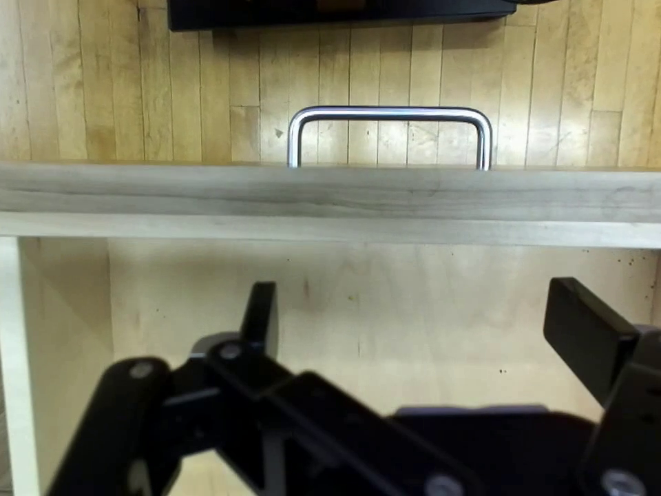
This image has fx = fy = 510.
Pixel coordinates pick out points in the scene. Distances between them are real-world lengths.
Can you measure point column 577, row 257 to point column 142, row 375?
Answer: The distance is about 0.282 meters.
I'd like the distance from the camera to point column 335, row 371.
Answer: About 0.330 meters.
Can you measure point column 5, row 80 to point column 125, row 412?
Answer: Approximately 1.119 meters.
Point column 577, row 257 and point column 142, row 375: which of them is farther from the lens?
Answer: Point column 577, row 257 lies farther out.
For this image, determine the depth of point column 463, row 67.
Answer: It's roughly 0.953 meters from the lens.
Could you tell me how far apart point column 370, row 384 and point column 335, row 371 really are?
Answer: That's roughly 0.024 meters.
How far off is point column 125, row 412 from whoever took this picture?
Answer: The depth is 0.094 meters.
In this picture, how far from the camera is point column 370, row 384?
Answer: Roughly 0.332 meters.
